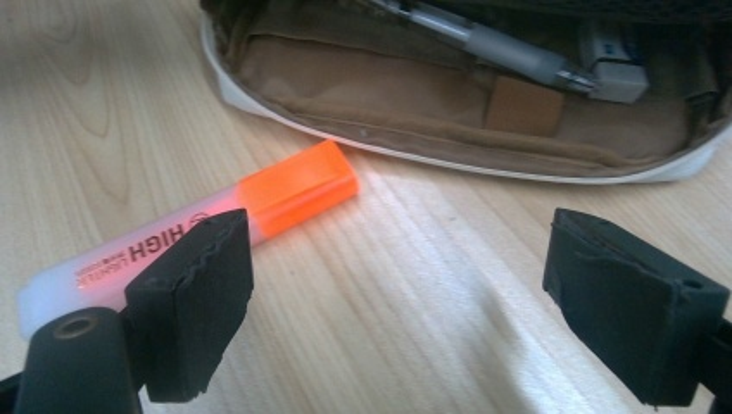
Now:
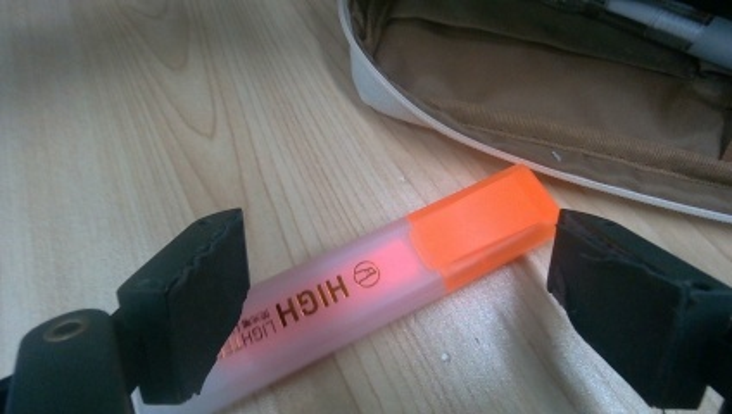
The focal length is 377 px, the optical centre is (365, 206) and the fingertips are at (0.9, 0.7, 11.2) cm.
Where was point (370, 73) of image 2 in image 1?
[226, 79]
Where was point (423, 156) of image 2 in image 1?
[269, 141]
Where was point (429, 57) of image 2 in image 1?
[279, 64]
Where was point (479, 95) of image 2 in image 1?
[314, 92]
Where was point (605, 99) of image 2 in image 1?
[407, 88]
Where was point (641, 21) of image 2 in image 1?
[433, 29]
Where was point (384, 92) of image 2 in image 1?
[236, 93]
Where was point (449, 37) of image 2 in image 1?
[294, 48]
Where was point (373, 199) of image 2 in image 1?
[227, 175]
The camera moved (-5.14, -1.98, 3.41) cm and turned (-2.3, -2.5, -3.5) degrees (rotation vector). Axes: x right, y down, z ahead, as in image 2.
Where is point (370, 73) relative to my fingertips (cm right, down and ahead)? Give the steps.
Match in image 1: (226, 79)
Lens distortion: small
Corrected for the turn = (226, 79) rotated by (2.3, 2.5, 3.5) degrees = (251, 56)
Disparity in x = 251 - 370 = -119 px
Pixels from centre = 251 - 365 = -114 px
Depth = (focal length · move right - pixels from centre · move ahead) / disparity = (377 · (-5.14) - (-114) · 3.41) / (-119) = (-1937.78 - (-388.74)) / (-119) = -1549.04 / (-119) = 13.0 cm
Right of the camera = (x - centre x) · depth / focal length = (370 - 365) · 13.0 / 377 = 0.2 cm
Down from the camera = (y - centre y) · depth / focal length = (73 - 206) · 13.0 / 377 = -4.6 cm
From the fingertips = (right, down, depth) - fingertips = (0.2, -4.6, 13.0) - (0.9, 0.7, 11.2) = (-0.7, -5.3, 1.8) cm
Would the fingertips close on that exact spot? no
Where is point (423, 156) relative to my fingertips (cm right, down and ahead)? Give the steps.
Match in image 1: (269, 141)
Lens distortion: small
Corrected for the turn = (269, 141) rotated by (2.3, 2.5, 3.5) degrees = (290, 121)
Disparity in x = 290 - 423 = -133 px
Pixels from centre = 290 - 365 = -75 px
Depth = (focal length · move right - pixels from centre · move ahead) / disparity = (377 · (-5.14) - (-75) · 3.41) / (-133) = (-1937.78 - (-255.75)) / (-133) = -1682.03 / (-133) = 12.6 cm
Right of the camera = (x - centre x) · depth / focal length = (423 - 365) · 12.6 / 377 = 1.9 cm
Down from the camera = (y - centre y) · depth / focal length = (156 - 206) · 12.6 / 377 = -1.7 cm
From the fingertips = (right, down, depth) - fingertips = (1.9, -1.7, 12.6) - (0.9, 0.7, 11.2) = (1.0, -2.4, 1.4) cm
Would the fingertips close on that exact spot? no
